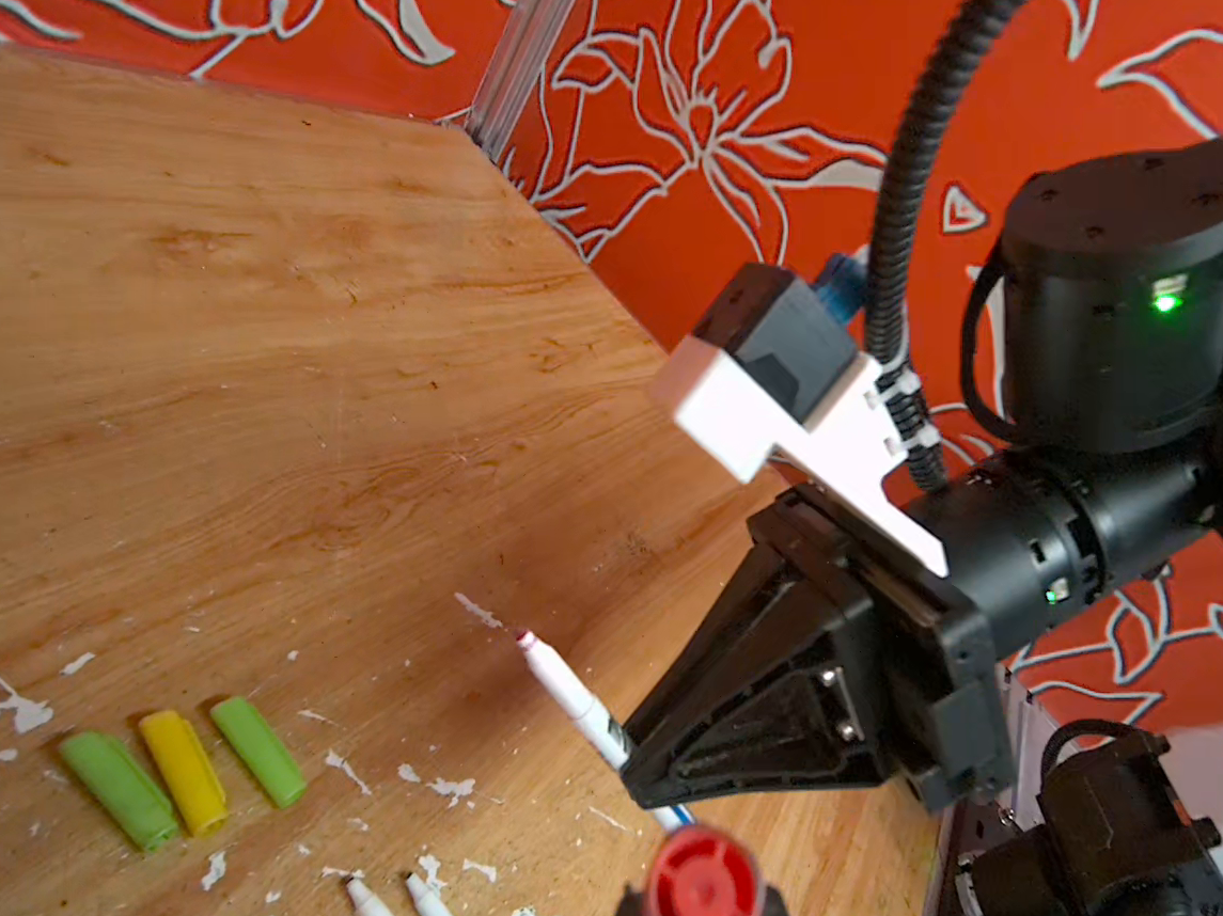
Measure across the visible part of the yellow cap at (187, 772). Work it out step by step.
Physical span ≈ 4.4 cm
Edges: (156, 711), (216, 829)
Apparent span = sqrt((216 - 156)^2 + (829 - 711)^2) = 132 px
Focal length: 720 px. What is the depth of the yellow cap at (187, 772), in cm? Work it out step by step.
Distance = focal length * physical span / apparent span = 720 * 4.4 / 132 = 24.0 cm
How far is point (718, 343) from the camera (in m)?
0.177
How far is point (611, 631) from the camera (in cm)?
42.0
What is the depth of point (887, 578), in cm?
20.9
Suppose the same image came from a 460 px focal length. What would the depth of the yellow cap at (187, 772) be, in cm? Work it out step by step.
Distance = focal length * physical span / apparent span = 460 * 4.4 / 132 = 15.3 cm
